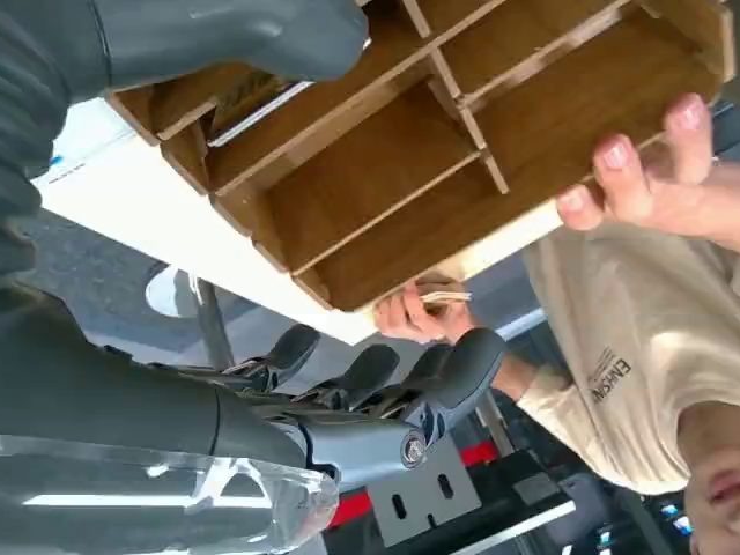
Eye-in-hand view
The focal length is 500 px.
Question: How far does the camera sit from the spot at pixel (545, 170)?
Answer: Roughly 22.3 cm.

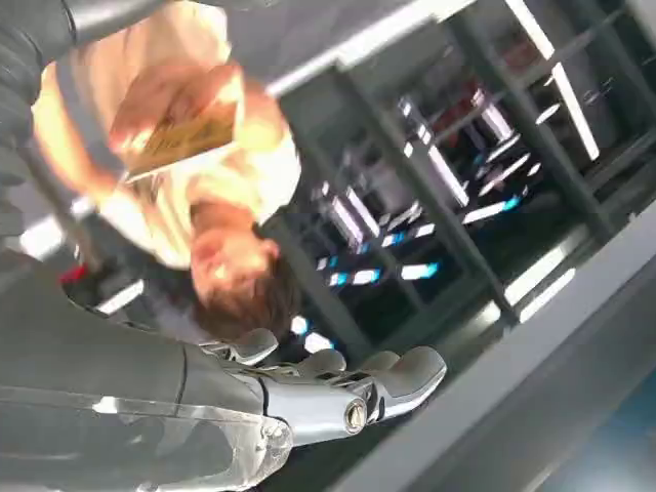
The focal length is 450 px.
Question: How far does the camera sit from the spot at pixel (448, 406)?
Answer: Roughly 339.4 cm.

